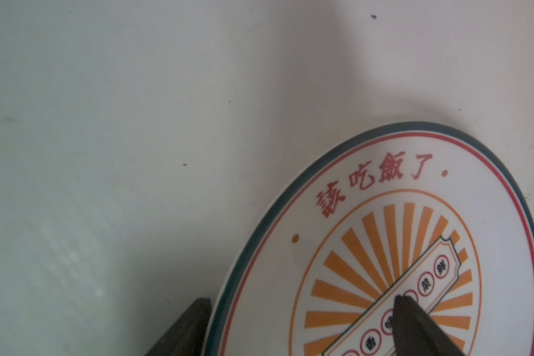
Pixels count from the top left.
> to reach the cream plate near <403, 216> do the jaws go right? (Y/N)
Y.
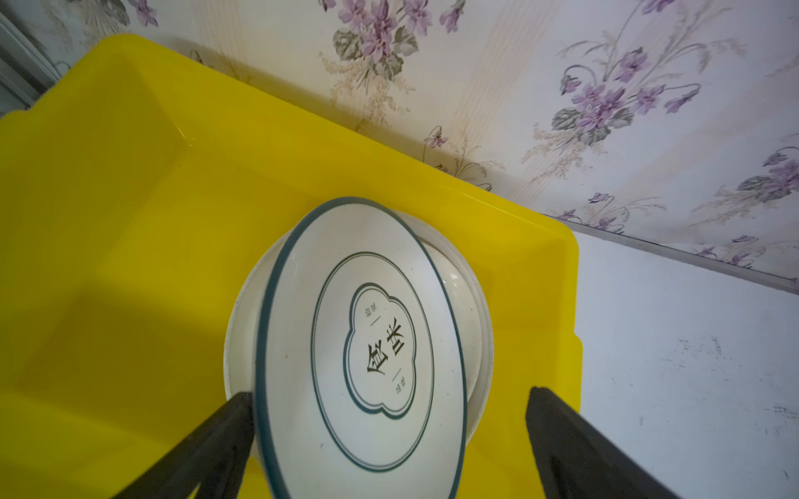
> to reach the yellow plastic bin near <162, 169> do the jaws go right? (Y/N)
N.
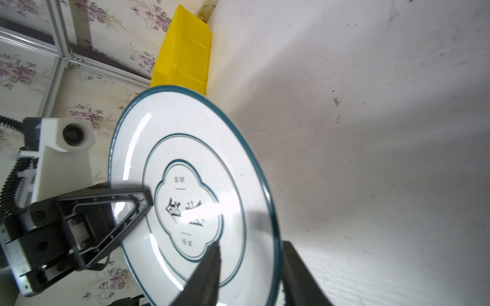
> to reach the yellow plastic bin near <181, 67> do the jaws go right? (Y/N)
N.
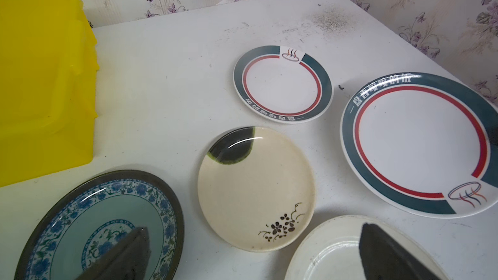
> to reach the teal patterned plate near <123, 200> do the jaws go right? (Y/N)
N.
